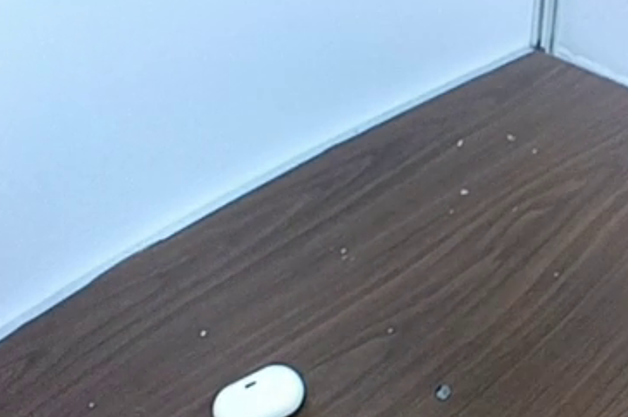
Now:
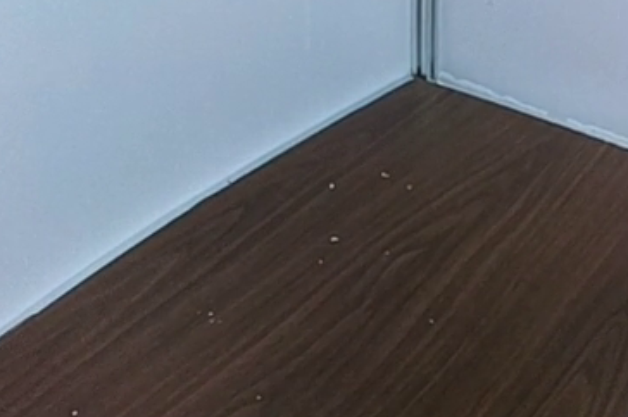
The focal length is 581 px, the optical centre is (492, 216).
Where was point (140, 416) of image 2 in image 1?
[270, 340]
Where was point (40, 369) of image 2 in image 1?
[167, 291]
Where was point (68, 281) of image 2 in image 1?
[196, 212]
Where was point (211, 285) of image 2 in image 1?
[343, 224]
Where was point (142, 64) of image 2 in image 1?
[288, 13]
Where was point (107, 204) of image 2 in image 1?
[242, 142]
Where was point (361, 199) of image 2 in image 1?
[488, 157]
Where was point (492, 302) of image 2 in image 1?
[612, 262]
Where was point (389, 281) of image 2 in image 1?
[516, 235]
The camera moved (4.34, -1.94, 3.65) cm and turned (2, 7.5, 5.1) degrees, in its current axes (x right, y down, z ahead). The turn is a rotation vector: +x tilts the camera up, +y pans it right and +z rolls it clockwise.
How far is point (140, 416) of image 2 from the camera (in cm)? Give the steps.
Match in image 1: (270, 340)
Lens distortion: too large to triangulate
Depth by eye: about 35.7 cm
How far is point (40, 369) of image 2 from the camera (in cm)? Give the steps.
Match in image 1: (167, 291)
Lens distortion: too large to triangulate
Depth by eye: about 37.2 cm
